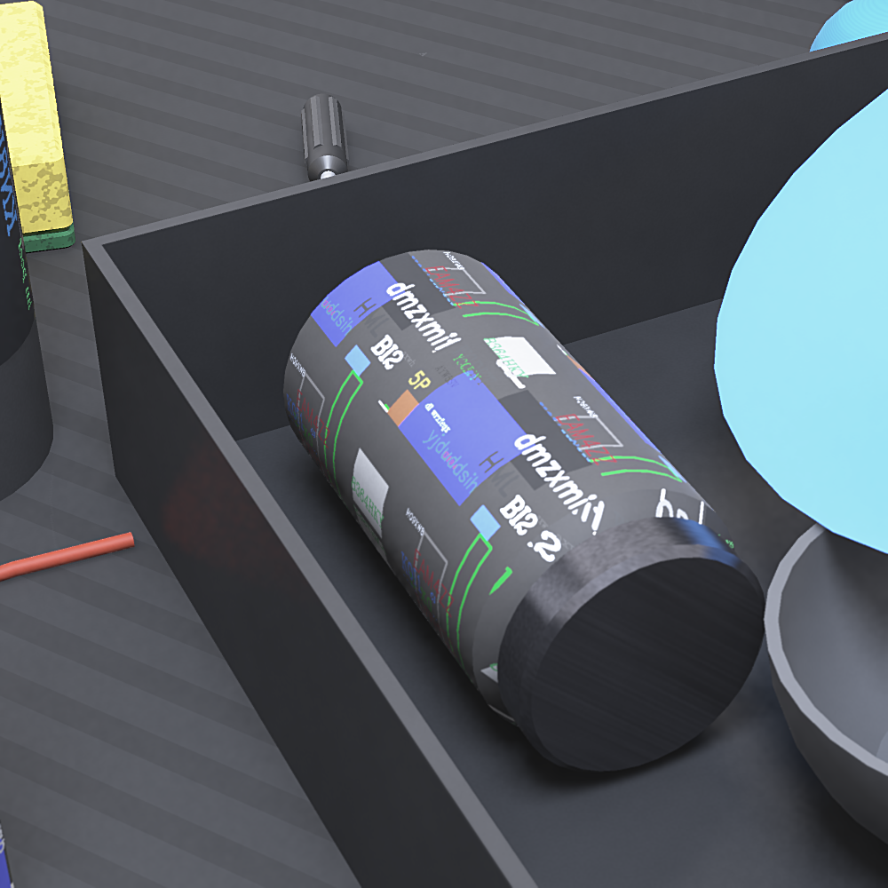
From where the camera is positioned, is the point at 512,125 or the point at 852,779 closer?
the point at 852,779

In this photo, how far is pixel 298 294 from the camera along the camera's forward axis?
0.660 m

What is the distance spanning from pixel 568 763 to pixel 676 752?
0.033m

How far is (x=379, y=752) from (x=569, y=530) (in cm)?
7.1

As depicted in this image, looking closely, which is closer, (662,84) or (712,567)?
(712,567)

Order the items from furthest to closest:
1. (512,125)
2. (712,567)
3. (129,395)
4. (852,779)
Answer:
(512,125), (129,395), (712,567), (852,779)

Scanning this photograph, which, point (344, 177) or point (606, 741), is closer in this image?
point (606, 741)

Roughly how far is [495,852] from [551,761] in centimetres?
12.3

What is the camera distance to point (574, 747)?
0.549 metres

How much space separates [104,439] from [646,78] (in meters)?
0.260

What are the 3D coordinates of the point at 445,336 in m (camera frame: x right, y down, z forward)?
(0.000, -0.026, 0.594)

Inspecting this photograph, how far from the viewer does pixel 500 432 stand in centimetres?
56.3

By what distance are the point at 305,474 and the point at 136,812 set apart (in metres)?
0.128

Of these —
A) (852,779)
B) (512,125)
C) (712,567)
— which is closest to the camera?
(852,779)

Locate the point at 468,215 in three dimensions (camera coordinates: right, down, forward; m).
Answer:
(0.007, -0.062, 0.670)

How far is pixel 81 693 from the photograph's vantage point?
0.600 metres

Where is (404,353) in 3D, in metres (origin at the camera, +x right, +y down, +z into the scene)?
(-0.010, -0.022, 0.594)

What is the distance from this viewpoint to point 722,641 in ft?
1.809

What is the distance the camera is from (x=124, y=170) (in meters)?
0.808

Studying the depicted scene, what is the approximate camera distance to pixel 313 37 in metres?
0.879

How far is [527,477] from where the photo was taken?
55.0 centimetres

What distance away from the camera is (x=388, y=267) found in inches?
24.43

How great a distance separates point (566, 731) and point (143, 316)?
148 millimetres
